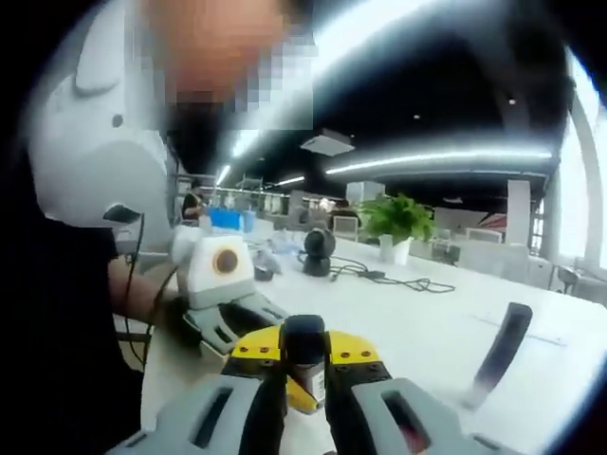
Q1. I'm trying to figure out how much farther back the spot at pixel [390, 223] is than the spot at pixel [360, 271]. Any idea? (in millimetres) Number only.
A1. 130

Q2. If I'm looking through this camera, how far away is the spot at pixel [399, 355]? (in millimetres) Number only.
A2. 227

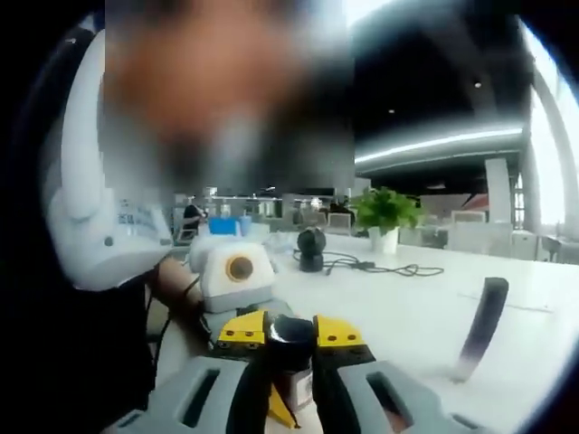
Q3. If I'm looking through this camera, how far away is the spot at pixel [389, 331]? (in millimetres) Number only.
A3. 246

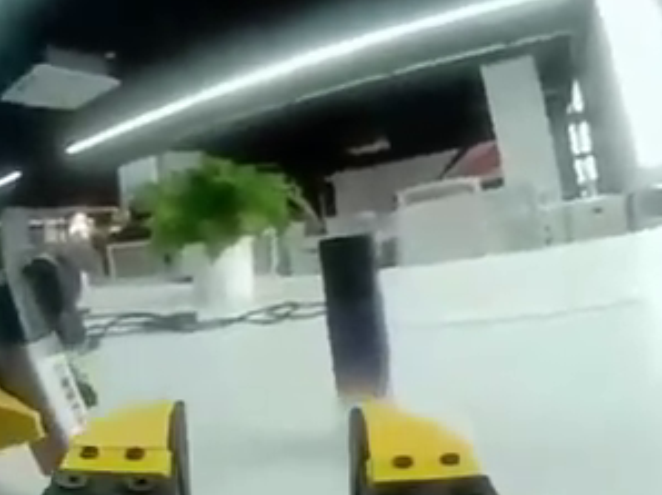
Q4. If I'm looking through this camera, how far away is the spot at pixel [272, 127]? (in millimetres) Number only.
A4. 5168

